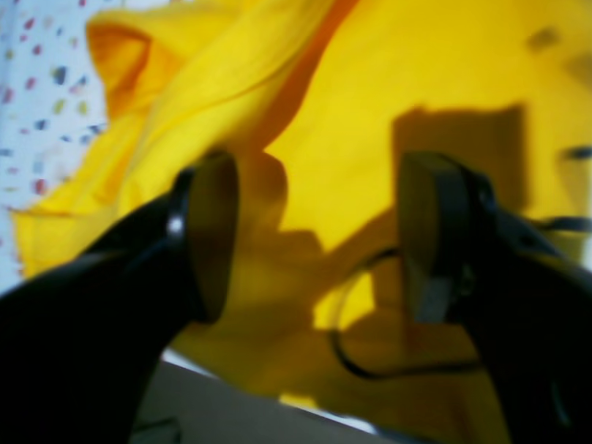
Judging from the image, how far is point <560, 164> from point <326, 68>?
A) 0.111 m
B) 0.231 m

A

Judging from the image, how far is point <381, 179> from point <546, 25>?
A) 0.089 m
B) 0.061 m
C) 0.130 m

A

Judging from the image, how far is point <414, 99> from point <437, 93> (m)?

0.010 m

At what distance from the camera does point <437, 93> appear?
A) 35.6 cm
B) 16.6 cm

B

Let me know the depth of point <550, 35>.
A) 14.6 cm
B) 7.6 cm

A

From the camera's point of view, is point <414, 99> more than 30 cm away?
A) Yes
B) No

B

